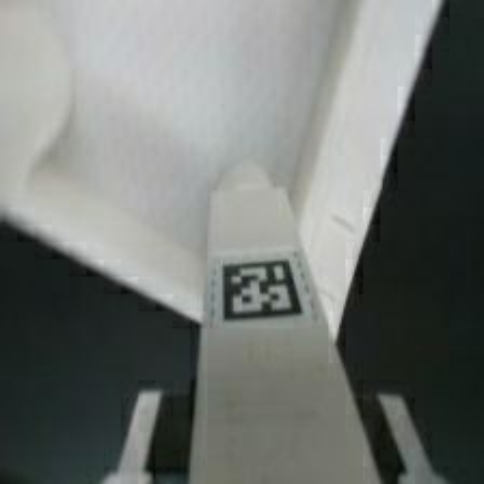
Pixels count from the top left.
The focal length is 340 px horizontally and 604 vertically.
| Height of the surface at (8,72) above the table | 4.9 centimeters |
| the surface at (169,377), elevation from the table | 0.0 centimeters |
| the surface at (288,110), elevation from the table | 0.0 centimeters |
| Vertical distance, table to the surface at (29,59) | 3.4 centimeters |
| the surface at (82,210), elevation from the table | 1.8 centimeters |
